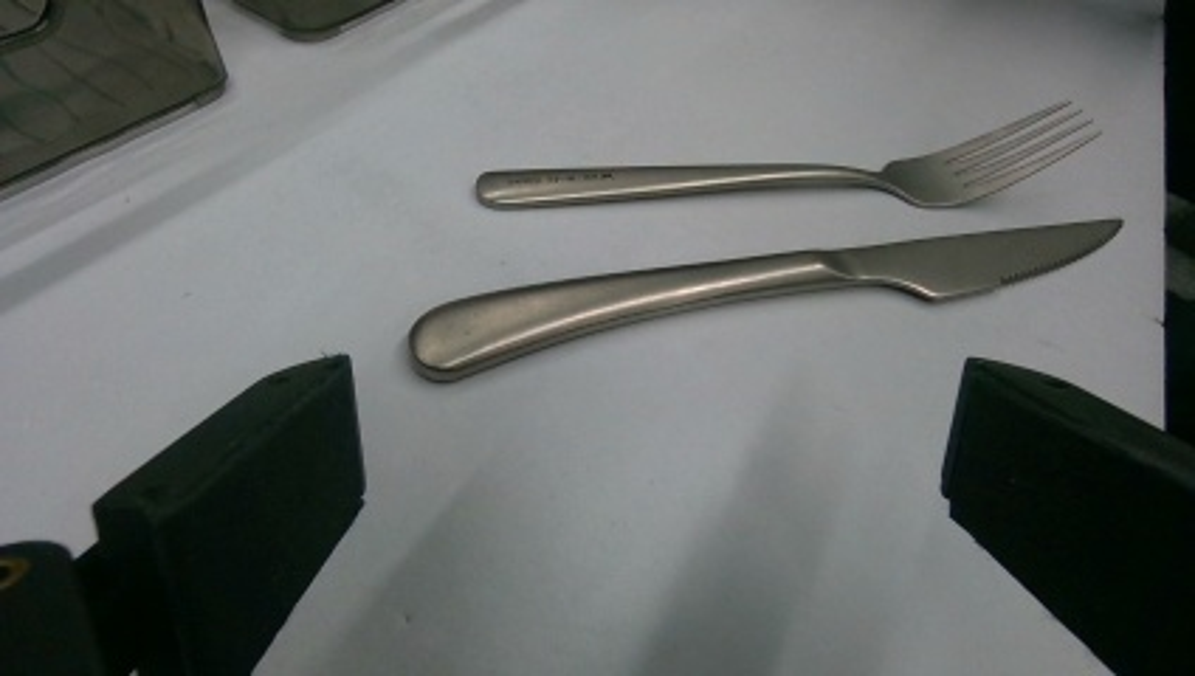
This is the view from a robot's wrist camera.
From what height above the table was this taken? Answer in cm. 12.0 cm.
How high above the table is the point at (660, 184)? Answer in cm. 0.0 cm.
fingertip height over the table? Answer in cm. 2.5 cm.
